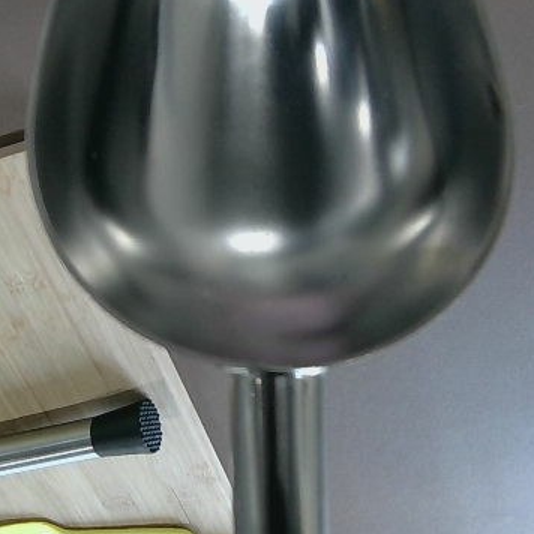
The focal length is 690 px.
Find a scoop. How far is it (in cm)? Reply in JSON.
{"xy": [269, 135], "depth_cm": 12.2}
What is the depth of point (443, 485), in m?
0.47
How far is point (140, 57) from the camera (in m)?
0.13
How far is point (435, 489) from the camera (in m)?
0.48
